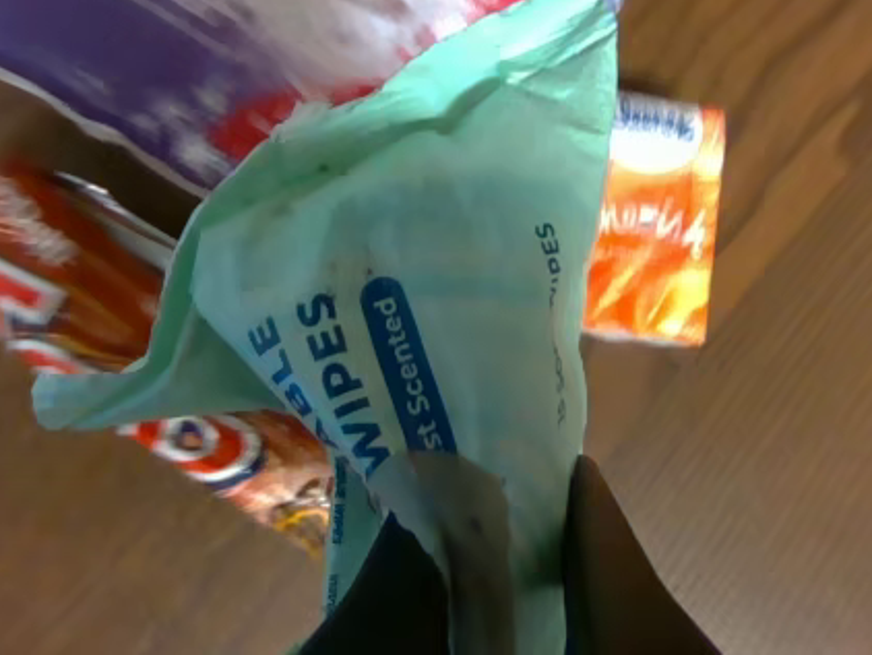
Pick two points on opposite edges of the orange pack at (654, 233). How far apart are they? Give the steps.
Real span ~ 7.6 cm
Edge pixels: (643, 340), (669, 102)
Apparent span = sqrt((669 - 643)**2 + (340 - 102)**2) = 239 px
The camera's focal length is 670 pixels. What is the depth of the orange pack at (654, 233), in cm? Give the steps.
Depth = focal length * real span / apparent span = 670 * 7.6 / 239 = 21.3 cm
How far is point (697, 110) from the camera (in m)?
0.214
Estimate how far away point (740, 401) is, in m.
0.234
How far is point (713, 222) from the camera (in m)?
0.206
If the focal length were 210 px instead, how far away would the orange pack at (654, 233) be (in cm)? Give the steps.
Depth = focal length * real span / apparent span = 210 * 7.6 / 239 = 6.7 cm
